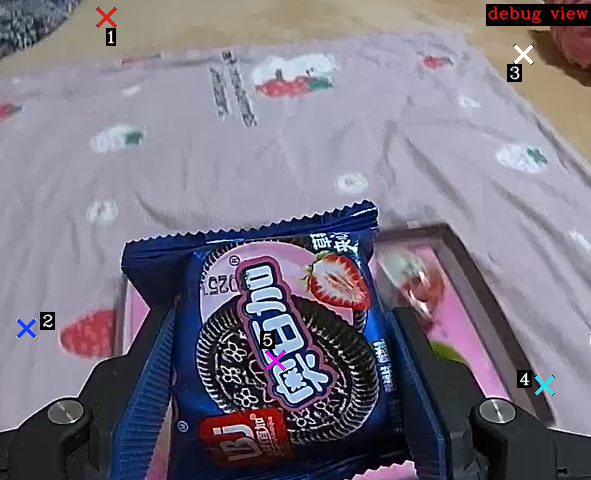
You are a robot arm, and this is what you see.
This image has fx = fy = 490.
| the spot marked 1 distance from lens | 107 cm |
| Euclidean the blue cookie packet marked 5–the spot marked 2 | 37 cm |
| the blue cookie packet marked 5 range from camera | 11 cm |
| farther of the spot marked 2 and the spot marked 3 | The spot marked 3 |
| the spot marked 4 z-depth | 35 cm |
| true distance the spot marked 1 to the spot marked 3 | 99 cm |
